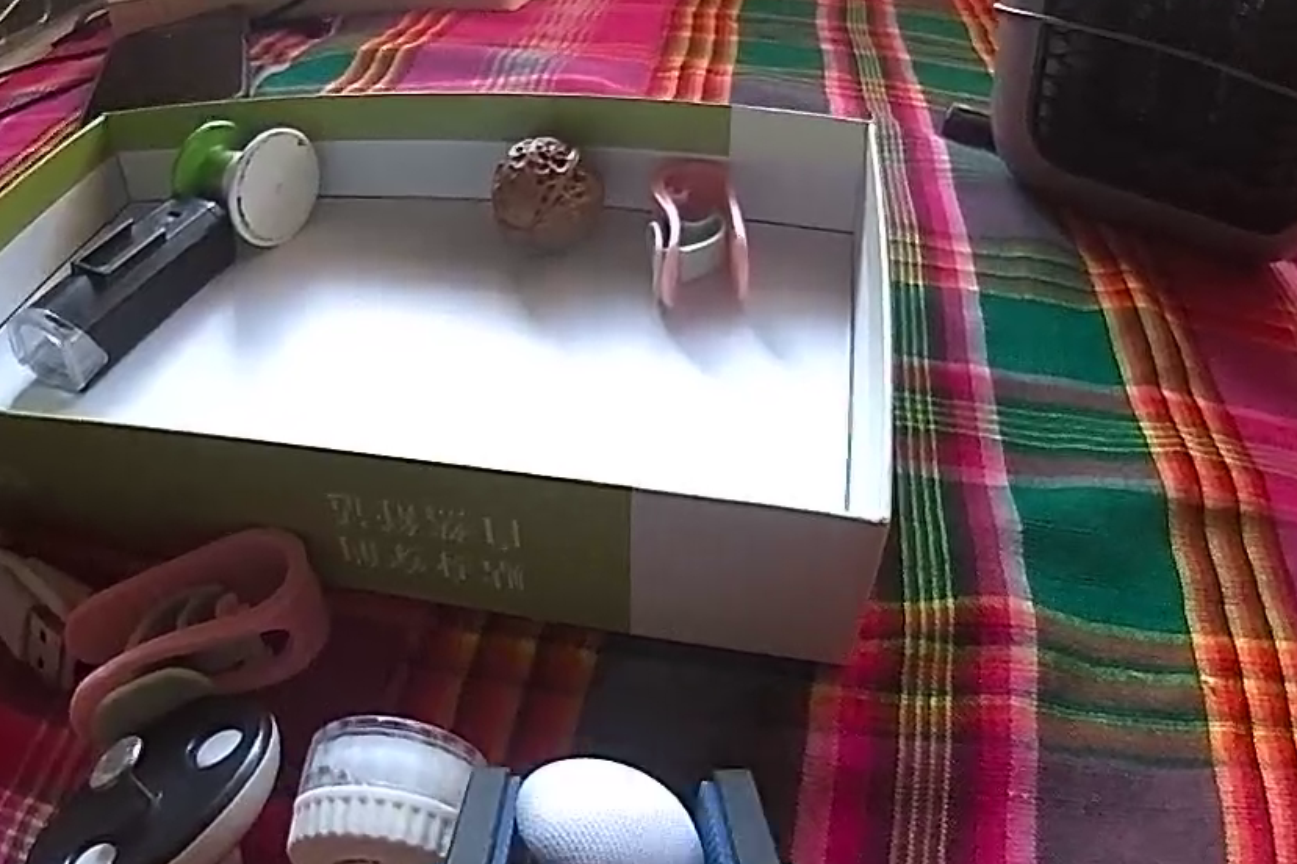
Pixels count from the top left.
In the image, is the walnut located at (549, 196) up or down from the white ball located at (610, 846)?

Up

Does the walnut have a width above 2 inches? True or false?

False

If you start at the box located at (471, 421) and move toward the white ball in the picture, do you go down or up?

Down

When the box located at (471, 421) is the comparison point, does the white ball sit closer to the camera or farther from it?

Closer

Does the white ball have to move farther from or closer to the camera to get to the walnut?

Farther

